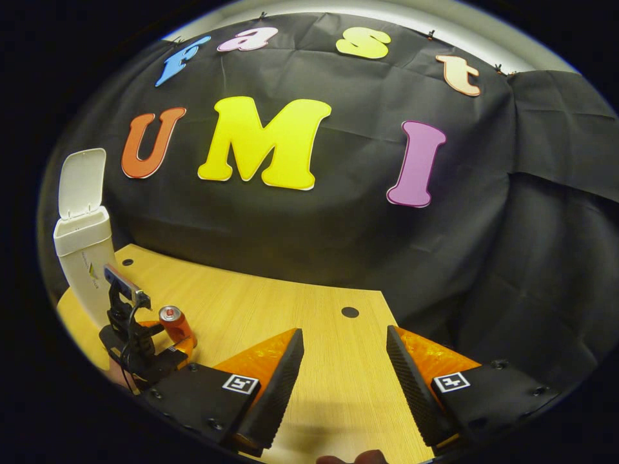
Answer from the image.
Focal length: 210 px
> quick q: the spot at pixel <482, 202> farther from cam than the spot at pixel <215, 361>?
yes
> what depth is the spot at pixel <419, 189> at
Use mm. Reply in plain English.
Its depth is about 538 millimetres.
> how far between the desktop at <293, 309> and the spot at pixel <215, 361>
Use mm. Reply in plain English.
I get 296 millimetres.
